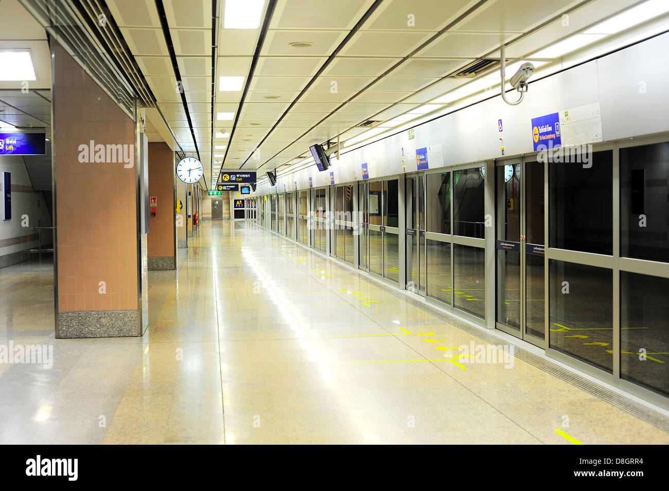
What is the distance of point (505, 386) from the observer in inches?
185

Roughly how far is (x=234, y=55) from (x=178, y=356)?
10.1 ft

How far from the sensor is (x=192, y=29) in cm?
468

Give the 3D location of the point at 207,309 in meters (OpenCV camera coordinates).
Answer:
(-1.86, 0.94, 8.23)

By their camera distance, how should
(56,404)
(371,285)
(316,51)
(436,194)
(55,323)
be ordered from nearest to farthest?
(56,404)
(316,51)
(55,323)
(436,194)
(371,285)

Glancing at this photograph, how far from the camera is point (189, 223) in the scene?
27.6 meters

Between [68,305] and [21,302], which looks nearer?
[68,305]

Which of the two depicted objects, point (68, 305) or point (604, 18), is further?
point (68, 305)

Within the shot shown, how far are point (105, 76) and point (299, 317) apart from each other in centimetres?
387

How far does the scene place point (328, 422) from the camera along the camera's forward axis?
3.89 meters

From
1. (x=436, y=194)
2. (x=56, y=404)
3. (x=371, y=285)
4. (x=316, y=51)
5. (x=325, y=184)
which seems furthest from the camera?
(x=325, y=184)

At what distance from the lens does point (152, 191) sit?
13688 mm

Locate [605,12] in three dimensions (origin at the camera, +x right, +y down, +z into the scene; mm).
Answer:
(2058, -1767, 4254)

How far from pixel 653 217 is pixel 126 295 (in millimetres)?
5545

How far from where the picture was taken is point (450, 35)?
4.81m

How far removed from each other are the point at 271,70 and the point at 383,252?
232 inches

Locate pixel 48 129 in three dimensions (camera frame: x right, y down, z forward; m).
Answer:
(-6.07, -2.45, 11.89)

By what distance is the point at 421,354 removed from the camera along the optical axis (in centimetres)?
573

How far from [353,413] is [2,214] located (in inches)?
519

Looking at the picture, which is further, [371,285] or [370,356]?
[371,285]

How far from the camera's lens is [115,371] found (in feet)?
17.0

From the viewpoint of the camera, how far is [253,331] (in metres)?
6.77

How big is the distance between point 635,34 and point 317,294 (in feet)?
20.2
